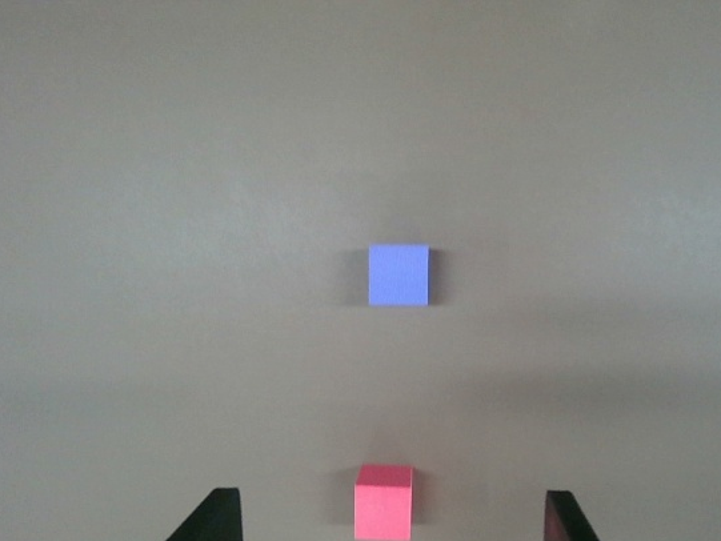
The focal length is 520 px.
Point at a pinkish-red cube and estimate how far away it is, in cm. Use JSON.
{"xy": [383, 503], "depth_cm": 55.8}
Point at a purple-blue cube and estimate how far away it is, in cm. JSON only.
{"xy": [400, 276], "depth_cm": 52.6}
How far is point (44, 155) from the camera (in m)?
0.564
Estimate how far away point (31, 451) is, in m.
0.603
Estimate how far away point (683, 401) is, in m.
0.601
